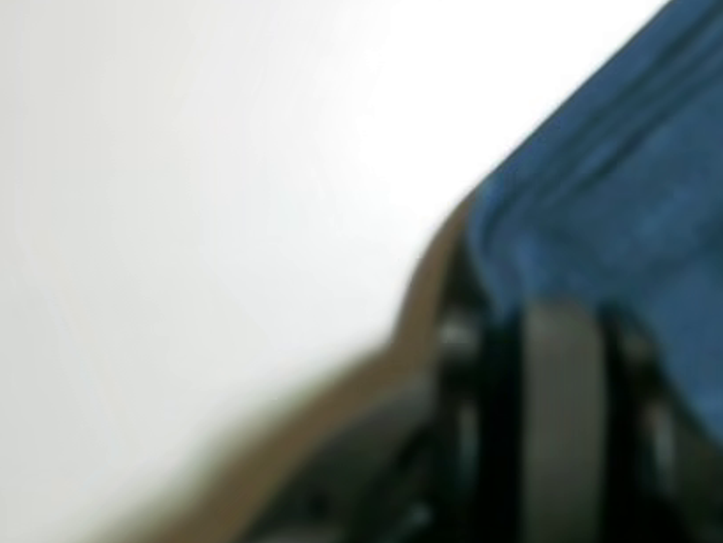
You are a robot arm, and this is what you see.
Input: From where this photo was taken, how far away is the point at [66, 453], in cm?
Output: The camera is 11.4 cm from the point at [66, 453].
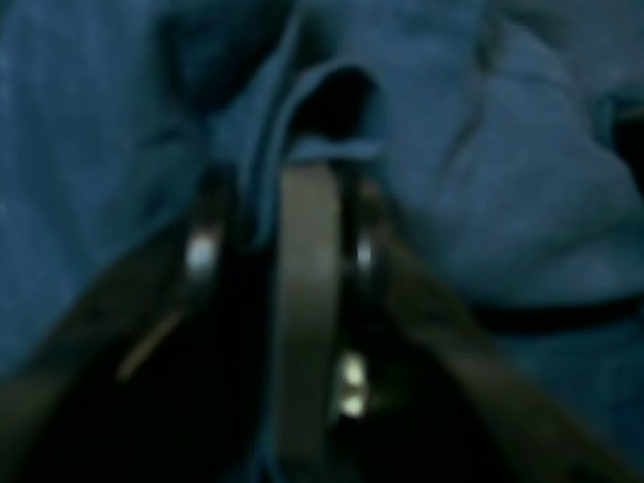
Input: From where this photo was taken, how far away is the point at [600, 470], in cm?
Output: The camera is 6.5 cm from the point at [600, 470].
